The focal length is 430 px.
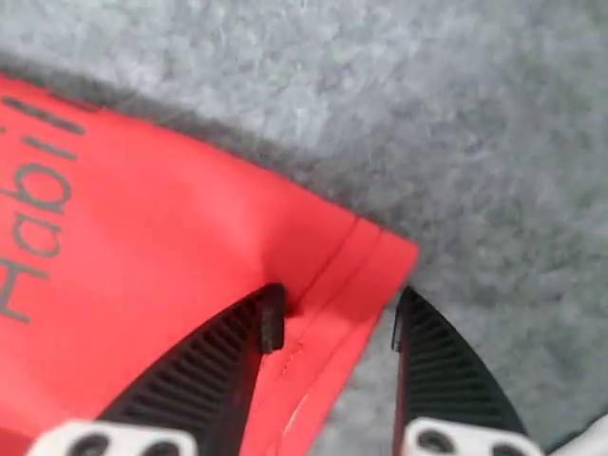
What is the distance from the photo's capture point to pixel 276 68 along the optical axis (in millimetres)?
98

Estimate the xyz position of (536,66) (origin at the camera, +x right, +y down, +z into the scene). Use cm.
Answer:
(5.0, -3.6, 9.6)

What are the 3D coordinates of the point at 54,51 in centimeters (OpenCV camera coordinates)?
(-5.9, -4.0, 9.8)

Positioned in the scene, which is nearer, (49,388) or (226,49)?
(226,49)

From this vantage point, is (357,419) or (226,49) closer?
(226,49)

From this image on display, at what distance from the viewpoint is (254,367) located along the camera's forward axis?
0.108m

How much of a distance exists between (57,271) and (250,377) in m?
0.061

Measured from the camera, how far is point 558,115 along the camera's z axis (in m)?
0.100

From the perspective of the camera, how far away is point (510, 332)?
126mm

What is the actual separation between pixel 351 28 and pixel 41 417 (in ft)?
0.496

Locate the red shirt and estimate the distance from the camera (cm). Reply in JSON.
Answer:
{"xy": [142, 256], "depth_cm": 11.4}

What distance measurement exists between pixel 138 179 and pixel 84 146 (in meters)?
0.014

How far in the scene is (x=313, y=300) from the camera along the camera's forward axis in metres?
0.118

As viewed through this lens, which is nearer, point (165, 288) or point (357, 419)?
point (165, 288)

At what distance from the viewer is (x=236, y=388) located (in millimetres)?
90

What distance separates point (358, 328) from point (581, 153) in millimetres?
71

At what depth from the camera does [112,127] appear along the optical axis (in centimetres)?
10.1

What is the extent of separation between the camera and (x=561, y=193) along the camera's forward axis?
108 millimetres
